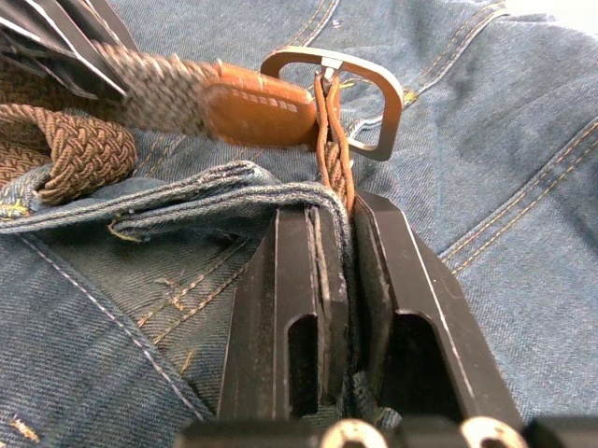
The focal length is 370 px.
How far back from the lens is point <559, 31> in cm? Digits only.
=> 15.2
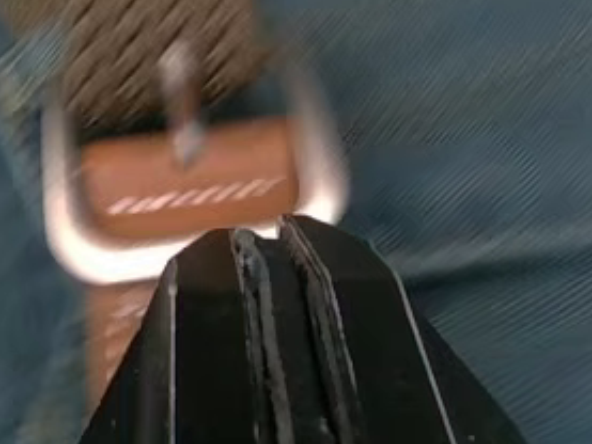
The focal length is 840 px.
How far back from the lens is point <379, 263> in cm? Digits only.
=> 7.9
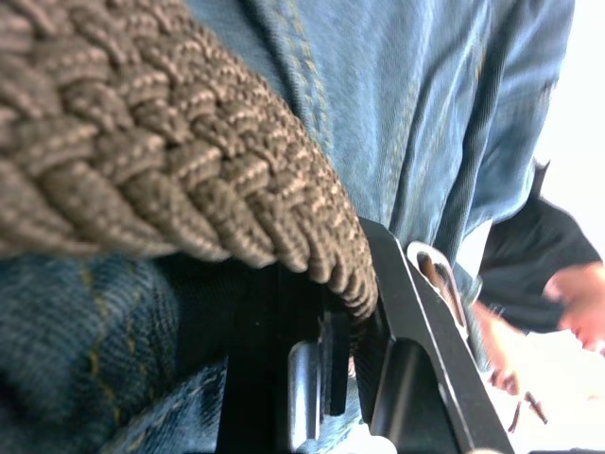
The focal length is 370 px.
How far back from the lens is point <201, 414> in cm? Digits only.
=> 7.5
